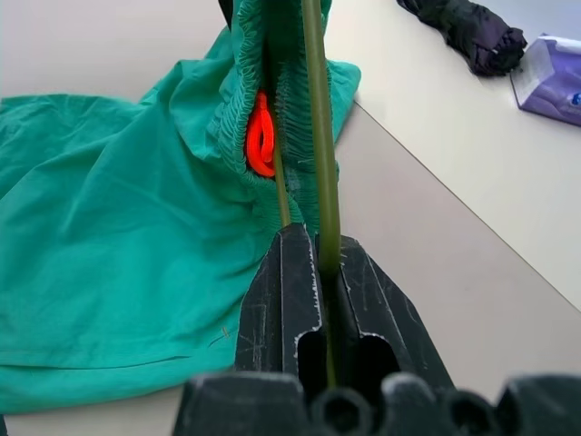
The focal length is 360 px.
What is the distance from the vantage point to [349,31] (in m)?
0.506

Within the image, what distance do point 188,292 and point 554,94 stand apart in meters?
0.486

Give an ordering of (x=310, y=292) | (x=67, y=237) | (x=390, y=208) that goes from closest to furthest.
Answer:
1. (x=310, y=292)
2. (x=67, y=237)
3. (x=390, y=208)

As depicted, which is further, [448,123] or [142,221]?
[448,123]

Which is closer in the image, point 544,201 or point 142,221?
point 142,221

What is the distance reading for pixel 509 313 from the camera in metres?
0.285

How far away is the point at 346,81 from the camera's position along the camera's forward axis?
40.0 cm

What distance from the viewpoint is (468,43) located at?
0.501 m

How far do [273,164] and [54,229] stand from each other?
0.603ft

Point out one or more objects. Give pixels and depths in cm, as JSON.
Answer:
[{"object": "shorts", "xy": [108, 227], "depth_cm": 24.7}, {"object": "orange tag", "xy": [260, 136], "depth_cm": 13.6}, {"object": "dark folded umbrella", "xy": [468, 33], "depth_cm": 49.9}]

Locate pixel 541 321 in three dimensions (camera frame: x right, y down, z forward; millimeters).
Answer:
(204, 88, 286)

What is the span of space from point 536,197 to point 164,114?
0.375m

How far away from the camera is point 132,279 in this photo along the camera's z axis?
0.753 feet

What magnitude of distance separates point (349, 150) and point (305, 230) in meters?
0.292

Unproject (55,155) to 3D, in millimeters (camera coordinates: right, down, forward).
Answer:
(-181, -44, 278)

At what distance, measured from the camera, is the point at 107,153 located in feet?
0.857

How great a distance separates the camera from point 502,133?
1.412 feet

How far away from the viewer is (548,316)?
29.0 centimetres
